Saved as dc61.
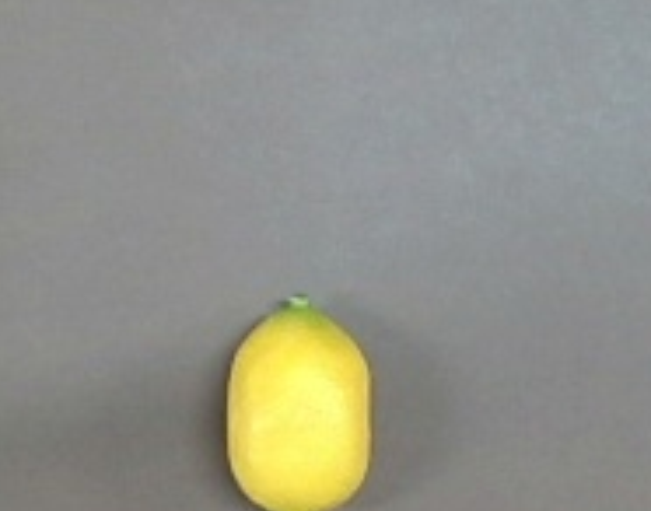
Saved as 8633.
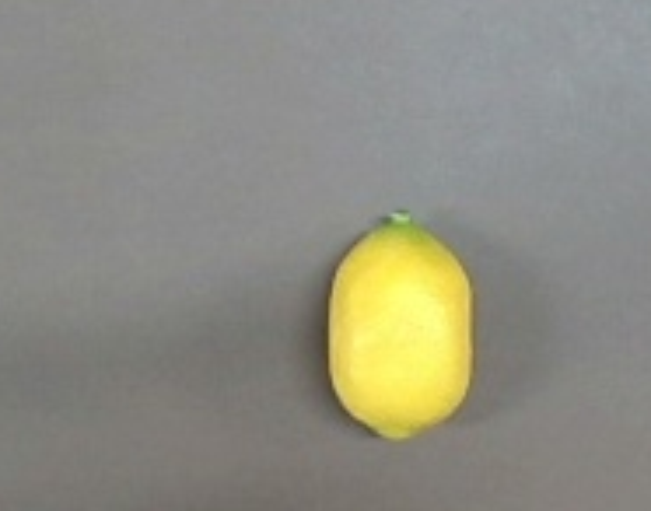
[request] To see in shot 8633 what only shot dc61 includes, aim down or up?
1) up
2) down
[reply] 1)
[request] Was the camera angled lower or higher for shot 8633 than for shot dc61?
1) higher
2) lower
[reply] 2)
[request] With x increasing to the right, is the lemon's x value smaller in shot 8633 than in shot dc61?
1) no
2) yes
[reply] 1)
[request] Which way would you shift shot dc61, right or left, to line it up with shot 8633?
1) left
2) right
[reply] 2)
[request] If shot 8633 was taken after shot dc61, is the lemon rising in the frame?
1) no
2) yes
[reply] 2)
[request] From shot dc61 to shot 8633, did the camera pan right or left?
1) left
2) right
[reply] 1)
